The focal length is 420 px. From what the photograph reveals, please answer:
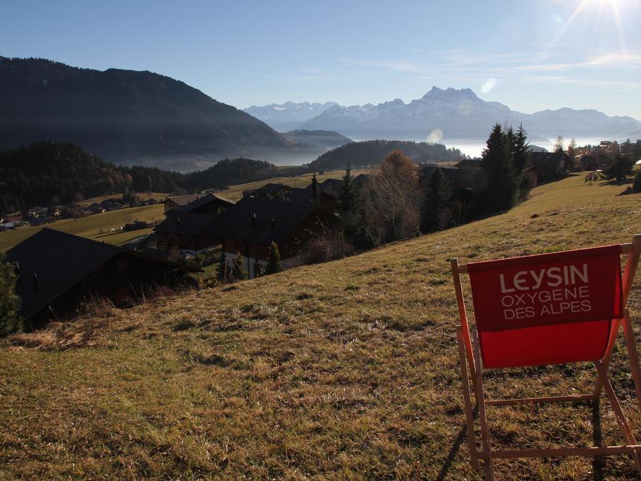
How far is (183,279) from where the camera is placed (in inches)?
945

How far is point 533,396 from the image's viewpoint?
4.82m

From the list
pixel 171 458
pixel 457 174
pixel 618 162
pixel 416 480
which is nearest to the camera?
pixel 416 480

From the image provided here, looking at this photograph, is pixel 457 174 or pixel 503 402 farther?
pixel 457 174

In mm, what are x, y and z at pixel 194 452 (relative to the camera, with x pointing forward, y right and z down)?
(4520, -1352, 2277)

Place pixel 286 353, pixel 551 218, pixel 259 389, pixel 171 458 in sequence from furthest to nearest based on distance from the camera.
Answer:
pixel 551 218 > pixel 286 353 > pixel 259 389 > pixel 171 458

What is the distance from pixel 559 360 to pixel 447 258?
8.85 meters

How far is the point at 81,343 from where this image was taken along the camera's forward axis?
977 centimetres

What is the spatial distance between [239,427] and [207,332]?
4.71 metres

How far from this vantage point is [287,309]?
33.3 feet

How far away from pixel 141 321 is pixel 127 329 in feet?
2.23

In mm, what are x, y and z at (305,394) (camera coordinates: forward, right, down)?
(5717, -201, 2108)

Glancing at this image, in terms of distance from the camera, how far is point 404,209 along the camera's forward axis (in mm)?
38051

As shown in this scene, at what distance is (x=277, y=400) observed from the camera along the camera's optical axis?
5659 mm

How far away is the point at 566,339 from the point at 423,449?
1.75 meters

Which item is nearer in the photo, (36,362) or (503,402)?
(503,402)

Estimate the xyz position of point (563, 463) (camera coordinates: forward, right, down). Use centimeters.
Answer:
(369, 217, 200)

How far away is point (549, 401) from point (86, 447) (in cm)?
520

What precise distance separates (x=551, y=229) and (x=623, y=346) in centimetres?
1052

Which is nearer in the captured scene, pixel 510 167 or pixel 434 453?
pixel 434 453

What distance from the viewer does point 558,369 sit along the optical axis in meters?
5.29

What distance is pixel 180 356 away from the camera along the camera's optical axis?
811 centimetres

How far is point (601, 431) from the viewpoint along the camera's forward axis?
13.2 feet
